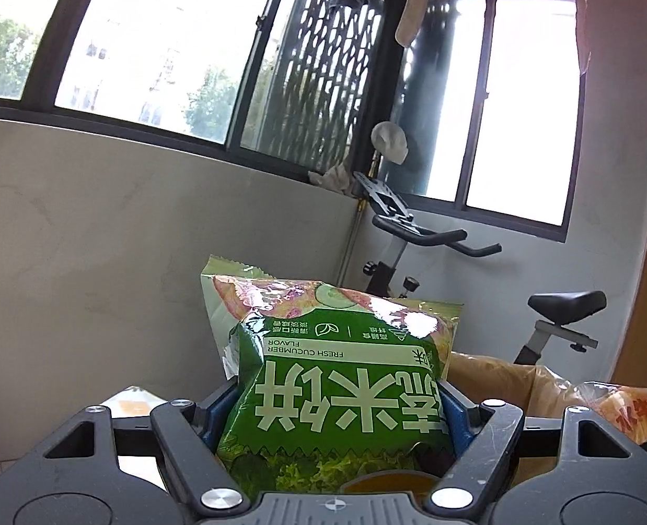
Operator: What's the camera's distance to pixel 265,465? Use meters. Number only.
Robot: 0.090
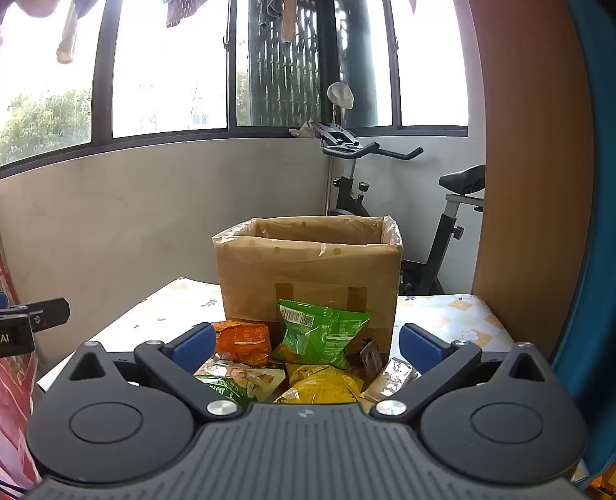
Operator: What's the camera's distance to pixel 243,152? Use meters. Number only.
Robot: 1.448
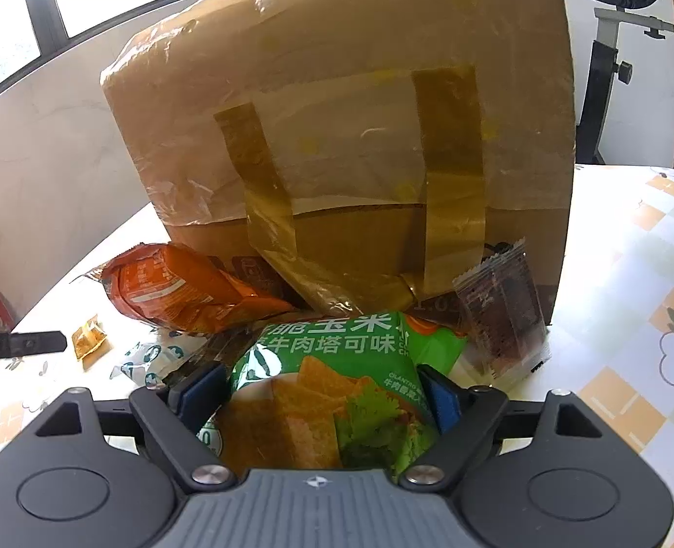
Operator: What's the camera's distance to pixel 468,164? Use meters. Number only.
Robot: 0.164
